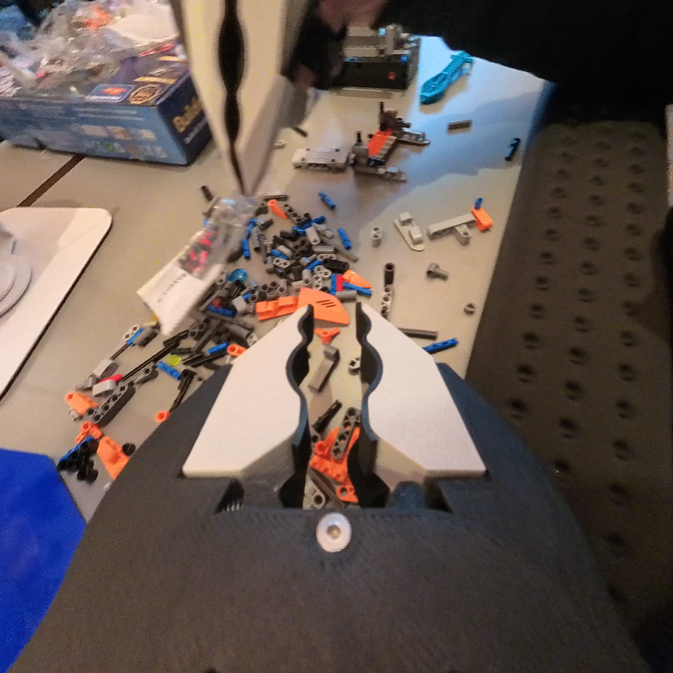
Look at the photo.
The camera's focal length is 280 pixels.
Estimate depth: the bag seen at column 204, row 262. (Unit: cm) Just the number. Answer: 19.0
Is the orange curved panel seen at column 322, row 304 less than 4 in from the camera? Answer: Nope
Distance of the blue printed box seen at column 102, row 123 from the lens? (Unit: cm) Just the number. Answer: 31.1
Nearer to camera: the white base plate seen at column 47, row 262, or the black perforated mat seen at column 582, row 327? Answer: black perforated mat
